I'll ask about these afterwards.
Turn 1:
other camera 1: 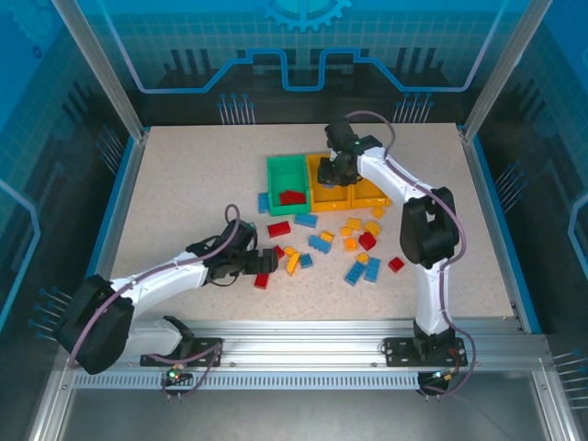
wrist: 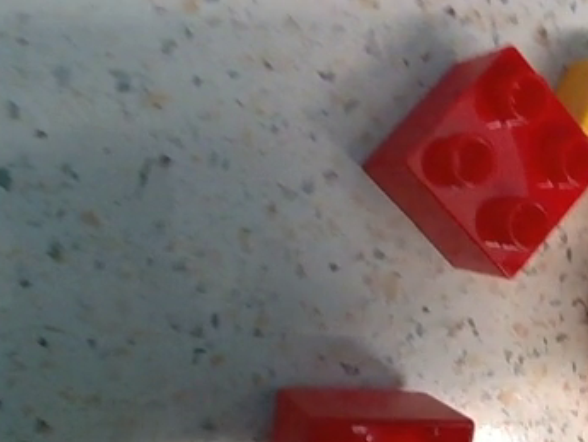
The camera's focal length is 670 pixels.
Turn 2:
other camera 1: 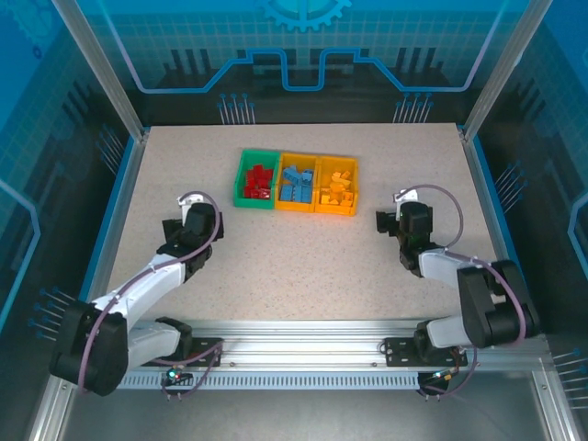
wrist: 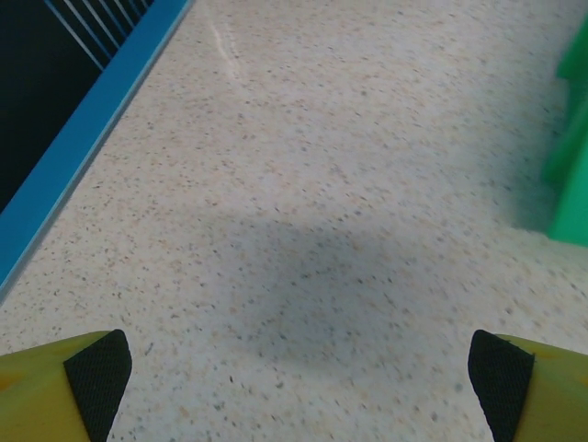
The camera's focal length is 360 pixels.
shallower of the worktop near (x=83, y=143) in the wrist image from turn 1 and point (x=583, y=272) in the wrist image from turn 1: the worktop near (x=83, y=143) in the wrist image from turn 1
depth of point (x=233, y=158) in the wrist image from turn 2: 283 millimeters
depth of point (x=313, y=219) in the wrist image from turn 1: 131 millimeters
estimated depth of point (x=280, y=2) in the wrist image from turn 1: 128 millimeters
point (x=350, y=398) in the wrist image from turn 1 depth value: 125 millimeters
